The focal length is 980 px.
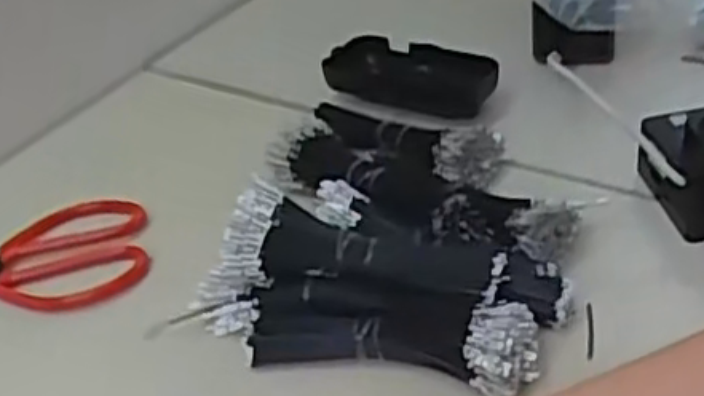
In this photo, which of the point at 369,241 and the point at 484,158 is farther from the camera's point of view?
the point at 484,158

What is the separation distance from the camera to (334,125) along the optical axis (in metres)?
0.59

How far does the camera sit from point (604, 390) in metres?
0.34

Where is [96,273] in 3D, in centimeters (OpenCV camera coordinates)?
(-13.3, 4.0, 51.9)

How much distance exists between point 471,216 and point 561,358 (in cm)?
9.2

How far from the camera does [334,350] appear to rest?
1.456ft

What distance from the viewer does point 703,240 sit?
1.571ft

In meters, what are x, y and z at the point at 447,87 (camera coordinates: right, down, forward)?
(0.060, -0.070, 0.615)

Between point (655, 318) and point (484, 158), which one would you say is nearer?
point (655, 318)

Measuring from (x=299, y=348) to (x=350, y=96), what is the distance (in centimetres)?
22.5

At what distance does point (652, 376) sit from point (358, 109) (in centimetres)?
31.6

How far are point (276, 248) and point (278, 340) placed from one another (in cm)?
4.4

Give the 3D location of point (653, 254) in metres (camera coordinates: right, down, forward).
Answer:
(0.149, 0.028, 0.475)

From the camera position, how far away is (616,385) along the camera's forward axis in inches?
13.25

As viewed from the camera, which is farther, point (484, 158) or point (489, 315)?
point (484, 158)

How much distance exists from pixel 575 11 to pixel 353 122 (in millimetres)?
148

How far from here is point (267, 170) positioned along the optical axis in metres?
0.56

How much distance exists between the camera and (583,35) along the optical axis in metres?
0.60

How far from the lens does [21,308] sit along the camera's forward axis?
0.51 m

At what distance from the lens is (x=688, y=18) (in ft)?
2.07

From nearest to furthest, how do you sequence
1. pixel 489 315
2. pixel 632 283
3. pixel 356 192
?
pixel 489 315, pixel 632 283, pixel 356 192

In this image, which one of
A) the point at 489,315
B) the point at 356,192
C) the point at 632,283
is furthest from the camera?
the point at 356,192

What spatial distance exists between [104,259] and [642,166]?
292 mm
